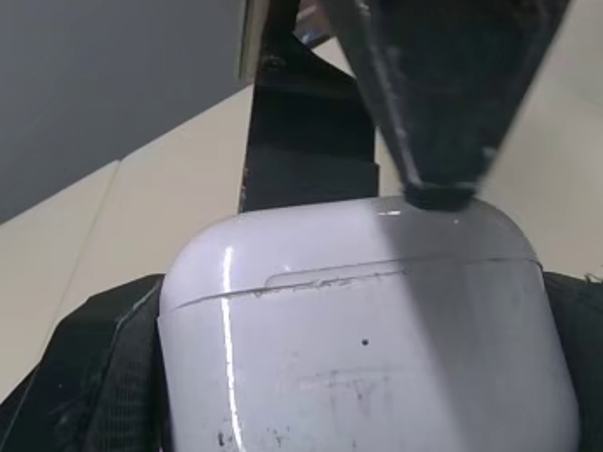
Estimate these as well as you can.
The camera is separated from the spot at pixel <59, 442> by 62 millimetres.
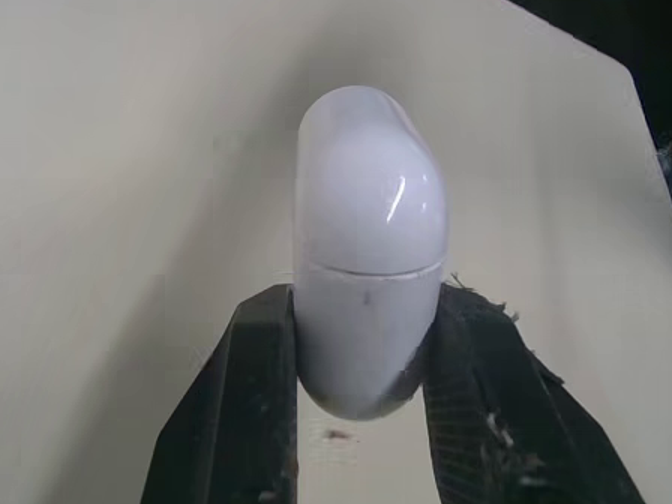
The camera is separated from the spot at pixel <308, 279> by 76 millimetres.
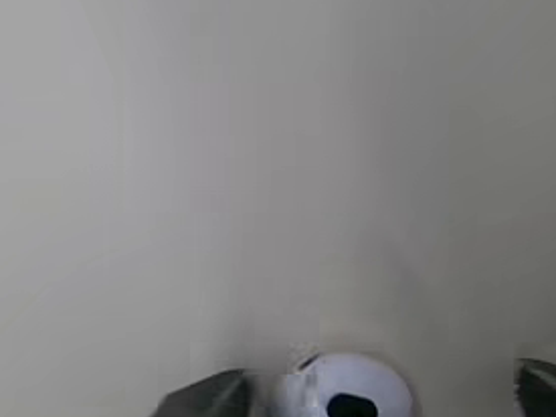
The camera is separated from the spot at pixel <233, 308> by 100 millimetres.
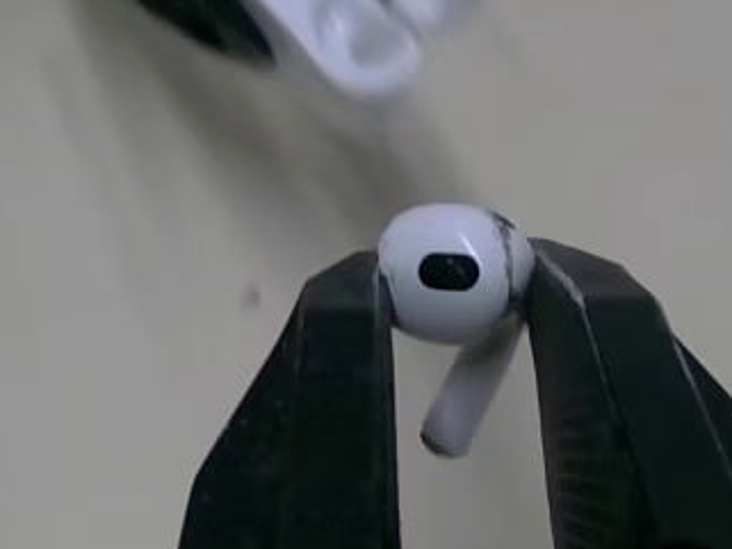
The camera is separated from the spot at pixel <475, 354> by 104 millimetres.
